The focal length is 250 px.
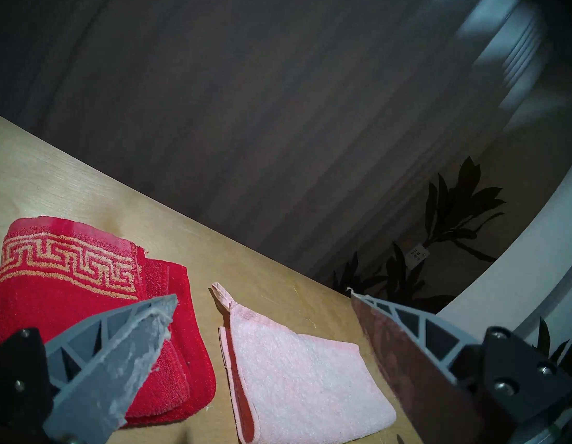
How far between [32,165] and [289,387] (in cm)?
45.9

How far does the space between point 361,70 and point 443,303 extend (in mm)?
1105

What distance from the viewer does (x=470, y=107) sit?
4.008 feet

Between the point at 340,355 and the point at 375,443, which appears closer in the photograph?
the point at 375,443

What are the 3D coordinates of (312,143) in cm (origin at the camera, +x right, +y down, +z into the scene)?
(11.6, -32.8, 106.4)

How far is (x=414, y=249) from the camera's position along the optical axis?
1290 millimetres

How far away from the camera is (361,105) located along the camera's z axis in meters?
1.04

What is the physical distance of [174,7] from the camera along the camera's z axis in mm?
668

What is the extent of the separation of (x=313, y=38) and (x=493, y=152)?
4.114ft

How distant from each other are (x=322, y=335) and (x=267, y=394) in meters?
0.26

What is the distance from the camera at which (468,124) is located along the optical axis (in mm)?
1276

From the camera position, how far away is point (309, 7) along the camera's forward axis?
31.07 inches

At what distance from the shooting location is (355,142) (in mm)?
1122

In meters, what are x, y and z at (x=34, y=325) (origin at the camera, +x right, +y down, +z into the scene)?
(-0.157, 0.065, 0.121)

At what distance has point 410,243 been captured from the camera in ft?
4.43

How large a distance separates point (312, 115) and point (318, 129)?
6.5cm

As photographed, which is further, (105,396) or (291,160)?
(291,160)

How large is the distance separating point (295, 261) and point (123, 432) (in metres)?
1.26

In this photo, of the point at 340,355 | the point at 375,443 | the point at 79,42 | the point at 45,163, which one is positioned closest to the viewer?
the point at 45,163

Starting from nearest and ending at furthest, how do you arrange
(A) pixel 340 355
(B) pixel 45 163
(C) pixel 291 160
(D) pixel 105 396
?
1. (D) pixel 105 396
2. (B) pixel 45 163
3. (A) pixel 340 355
4. (C) pixel 291 160

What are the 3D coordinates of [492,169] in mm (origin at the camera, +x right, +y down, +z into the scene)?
(1166, -299, 1313)

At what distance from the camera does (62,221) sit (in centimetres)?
19.6

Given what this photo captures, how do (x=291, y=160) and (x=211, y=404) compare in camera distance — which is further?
(x=291, y=160)
